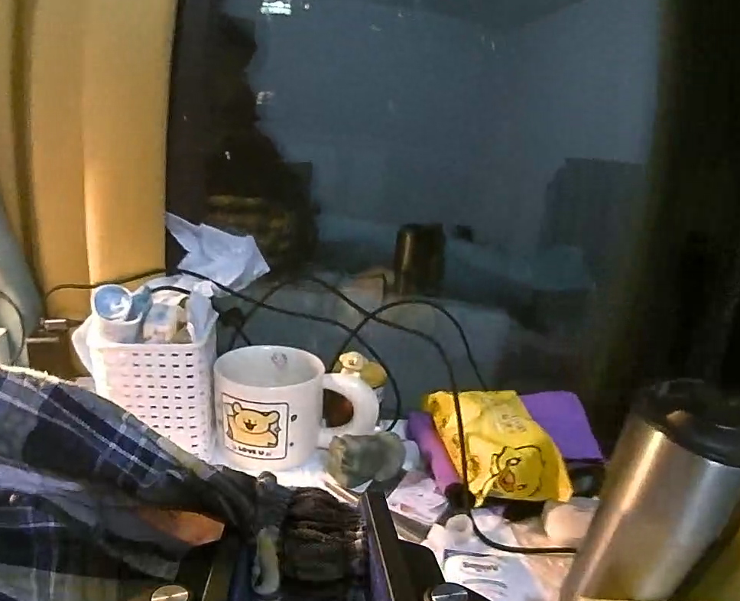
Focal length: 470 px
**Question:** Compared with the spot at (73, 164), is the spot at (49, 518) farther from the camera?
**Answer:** no

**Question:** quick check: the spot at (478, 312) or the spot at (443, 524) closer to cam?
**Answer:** spot at (443, 524)

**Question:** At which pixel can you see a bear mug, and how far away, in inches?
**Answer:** (271, 407), 14in

